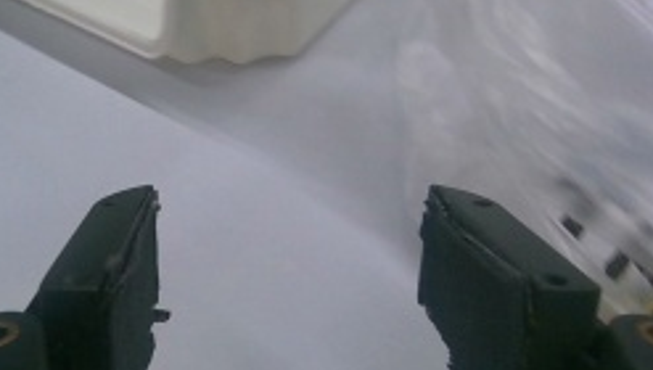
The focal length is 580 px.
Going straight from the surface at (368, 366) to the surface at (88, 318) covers 0.115 meters.
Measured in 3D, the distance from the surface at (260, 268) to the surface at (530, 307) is 0.121 meters.
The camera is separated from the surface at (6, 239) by 0.189 meters.
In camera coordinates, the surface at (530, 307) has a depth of 0.073 meters.
